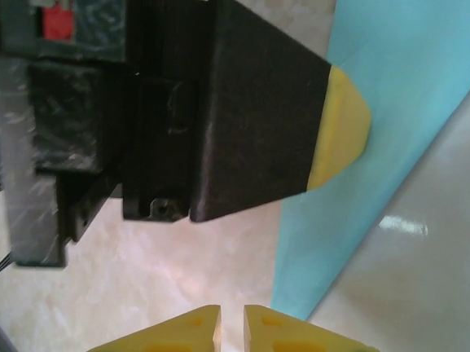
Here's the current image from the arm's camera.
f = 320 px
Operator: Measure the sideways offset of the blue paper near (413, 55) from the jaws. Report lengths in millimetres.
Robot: right: 66 mm
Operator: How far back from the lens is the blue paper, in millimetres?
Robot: 116 mm
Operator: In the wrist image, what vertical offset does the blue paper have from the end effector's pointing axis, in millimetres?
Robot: up: 69 mm
